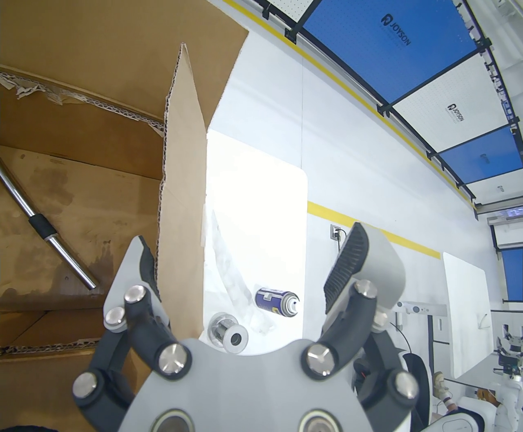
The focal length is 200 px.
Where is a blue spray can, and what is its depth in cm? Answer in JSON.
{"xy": [275, 301], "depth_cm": 35.4}
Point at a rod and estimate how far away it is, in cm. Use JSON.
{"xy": [48, 234], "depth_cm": 26.3}
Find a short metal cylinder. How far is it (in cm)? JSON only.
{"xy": [228, 333], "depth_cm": 31.6}
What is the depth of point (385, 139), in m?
2.366
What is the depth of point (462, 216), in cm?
352.6
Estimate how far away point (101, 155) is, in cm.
28.8
